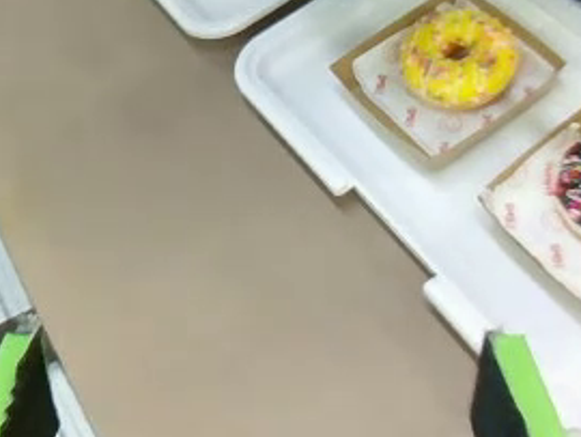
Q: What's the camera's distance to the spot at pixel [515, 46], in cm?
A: That's 60.1 cm.
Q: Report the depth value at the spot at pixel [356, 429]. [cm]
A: 50.4 cm or so.
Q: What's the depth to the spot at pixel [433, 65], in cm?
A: Roughly 60.3 cm from the viewpoint.
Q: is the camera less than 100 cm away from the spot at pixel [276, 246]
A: yep
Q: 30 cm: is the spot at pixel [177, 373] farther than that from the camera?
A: yep
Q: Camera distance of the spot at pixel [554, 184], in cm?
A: That's 52.8 cm.
